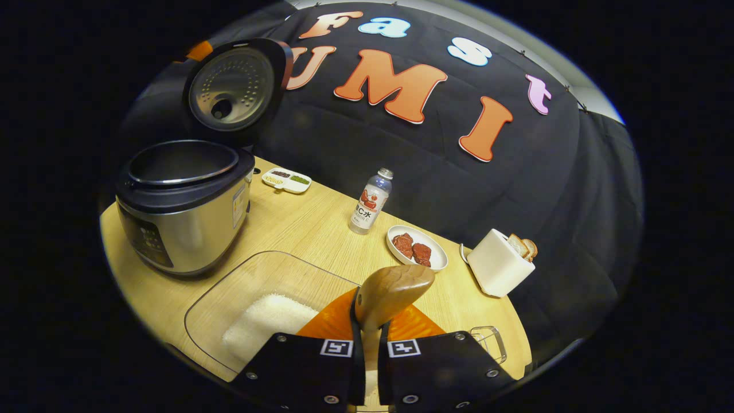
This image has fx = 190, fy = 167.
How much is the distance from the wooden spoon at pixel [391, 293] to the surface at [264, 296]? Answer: Around 22.0 centimetres.
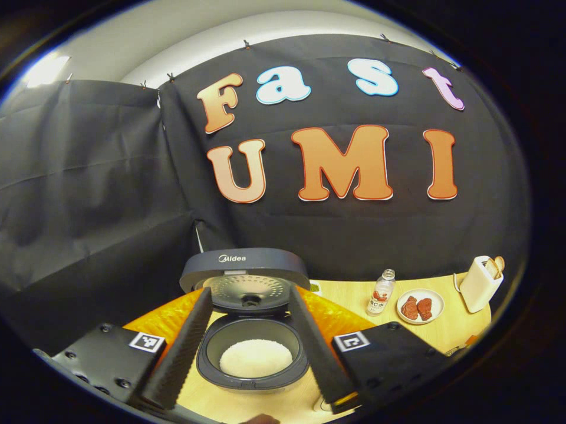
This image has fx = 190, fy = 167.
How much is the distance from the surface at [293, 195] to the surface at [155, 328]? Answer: Around 73.3 centimetres.
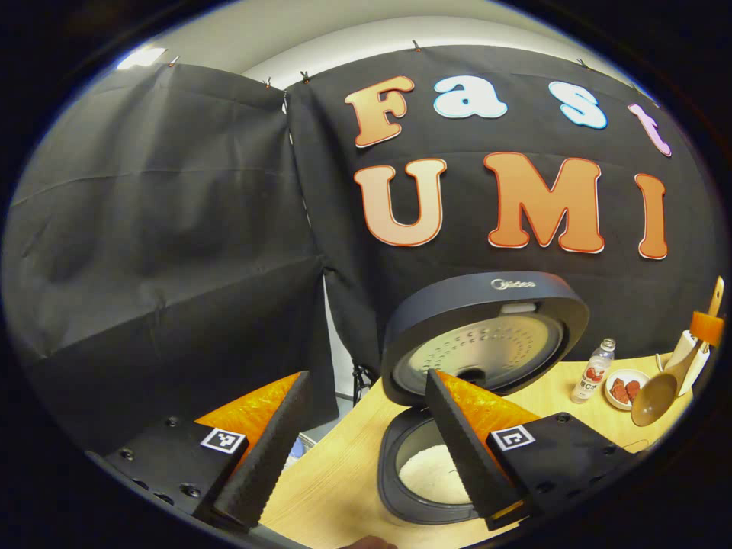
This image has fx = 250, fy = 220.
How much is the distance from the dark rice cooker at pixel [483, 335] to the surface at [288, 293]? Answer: Around 73.2 centimetres.
